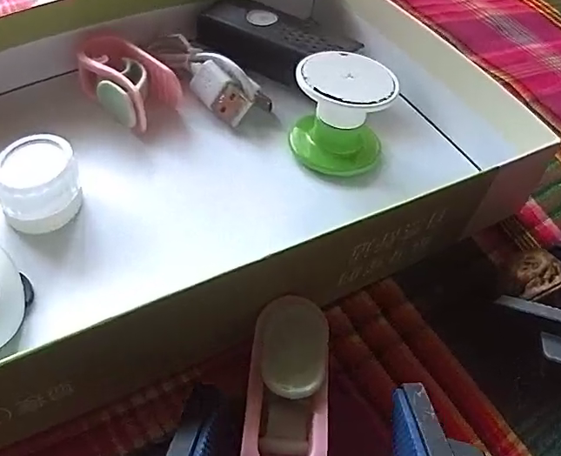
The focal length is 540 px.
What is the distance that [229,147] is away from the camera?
186 millimetres

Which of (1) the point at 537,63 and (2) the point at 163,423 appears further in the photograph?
(1) the point at 537,63

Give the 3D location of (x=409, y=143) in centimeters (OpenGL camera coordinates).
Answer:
(4.9, 3.3, -19.8)

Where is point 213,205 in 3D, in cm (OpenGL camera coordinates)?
(-2.1, 0.7, -16.8)

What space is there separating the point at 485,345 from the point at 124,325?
10.3 cm

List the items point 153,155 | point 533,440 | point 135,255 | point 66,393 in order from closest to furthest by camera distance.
1. point 66,393
2. point 533,440
3. point 135,255
4. point 153,155

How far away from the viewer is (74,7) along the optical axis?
18.7cm

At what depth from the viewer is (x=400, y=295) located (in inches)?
6.10

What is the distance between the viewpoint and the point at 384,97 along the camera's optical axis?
16.2 cm

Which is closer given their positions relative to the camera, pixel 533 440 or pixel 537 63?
pixel 533 440

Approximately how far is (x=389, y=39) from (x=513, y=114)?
0.067m

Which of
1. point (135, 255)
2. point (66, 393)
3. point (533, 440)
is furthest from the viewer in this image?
point (135, 255)

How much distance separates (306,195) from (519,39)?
0.205 meters

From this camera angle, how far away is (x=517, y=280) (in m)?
0.136

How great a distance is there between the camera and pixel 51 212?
0.487 ft

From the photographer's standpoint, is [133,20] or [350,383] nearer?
[350,383]

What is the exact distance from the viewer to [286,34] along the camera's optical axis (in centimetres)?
19.9

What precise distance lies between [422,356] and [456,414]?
1.9 centimetres

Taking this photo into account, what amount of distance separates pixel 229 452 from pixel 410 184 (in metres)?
0.112

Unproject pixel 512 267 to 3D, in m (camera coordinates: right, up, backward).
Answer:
(0.065, -0.010, -0.140)

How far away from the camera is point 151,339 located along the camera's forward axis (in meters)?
0.109

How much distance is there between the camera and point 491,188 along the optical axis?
0.488 ft

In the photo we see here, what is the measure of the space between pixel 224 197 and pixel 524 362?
0.348 ft
